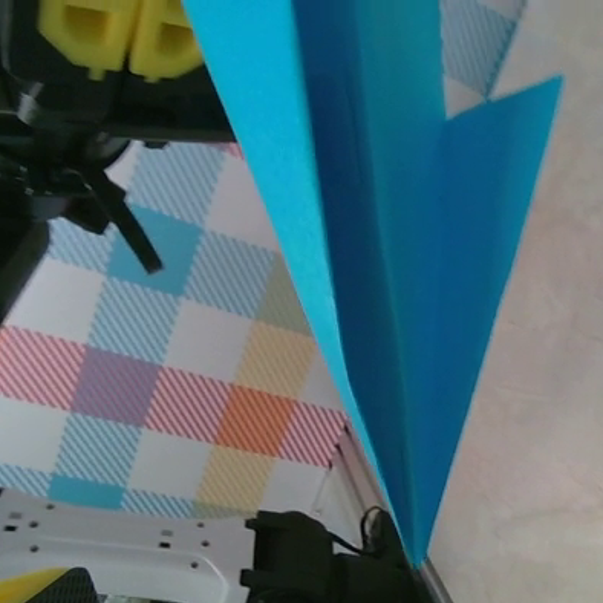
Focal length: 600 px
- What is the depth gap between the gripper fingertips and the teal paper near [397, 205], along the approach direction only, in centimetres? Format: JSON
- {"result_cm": 4.4}
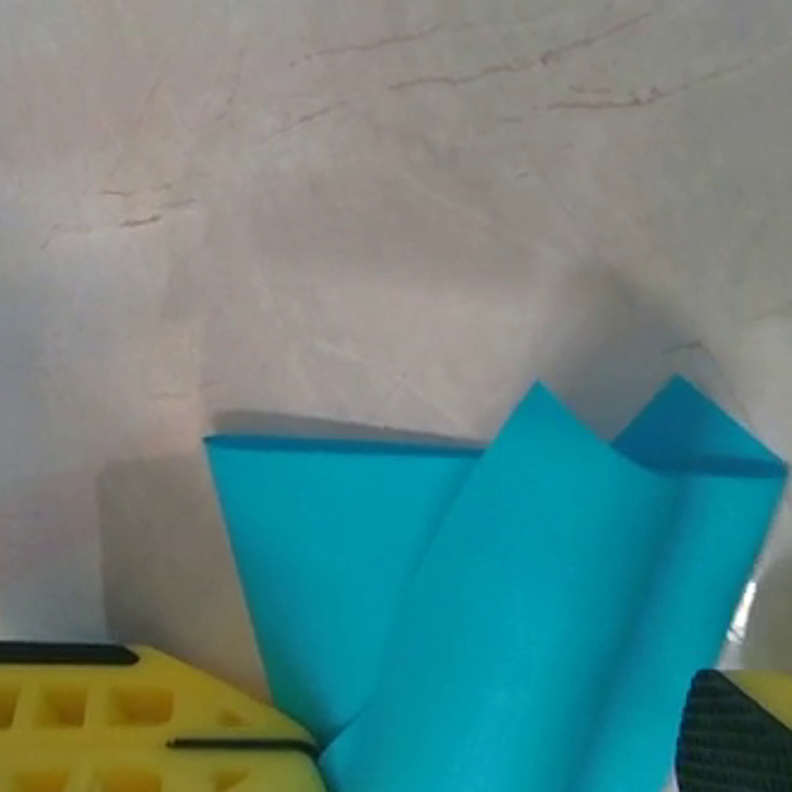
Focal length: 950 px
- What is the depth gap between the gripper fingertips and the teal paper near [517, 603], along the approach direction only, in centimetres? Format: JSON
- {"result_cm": 1.4}
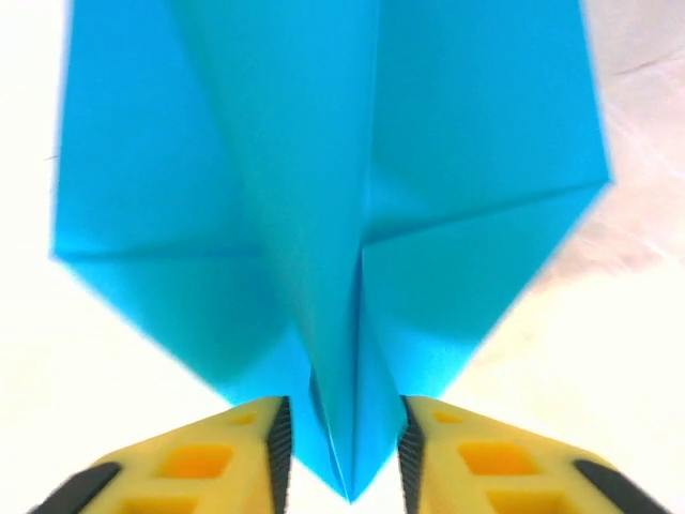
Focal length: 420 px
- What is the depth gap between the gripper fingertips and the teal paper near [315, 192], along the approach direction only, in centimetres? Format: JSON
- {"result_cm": 1.7}
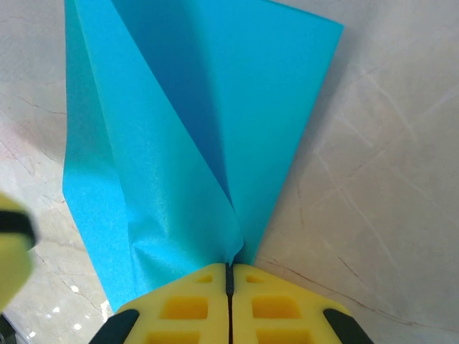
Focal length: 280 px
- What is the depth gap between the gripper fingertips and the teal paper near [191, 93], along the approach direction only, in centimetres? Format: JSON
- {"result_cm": 0.9}
